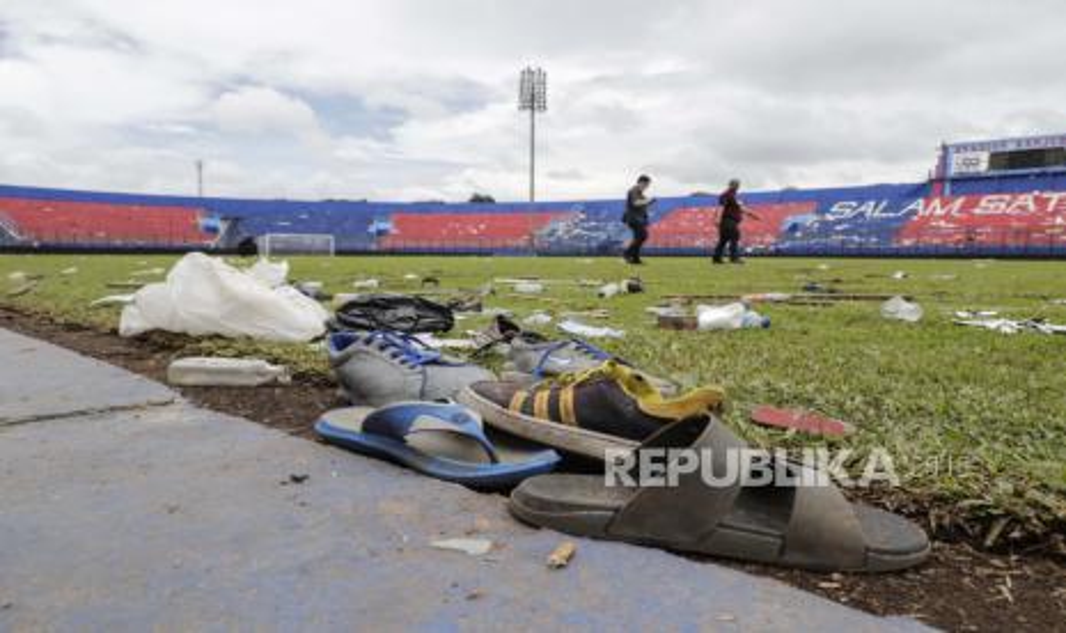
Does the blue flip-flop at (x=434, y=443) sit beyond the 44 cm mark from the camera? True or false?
true
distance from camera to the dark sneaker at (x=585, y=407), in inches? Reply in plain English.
The depth of the dark sneaker at (x=585, y=407) is 34 in.
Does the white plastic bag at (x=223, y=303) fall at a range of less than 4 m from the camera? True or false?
true
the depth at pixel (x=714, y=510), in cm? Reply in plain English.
Pixel (x=714, y=510) sits 75 cm from the camera.
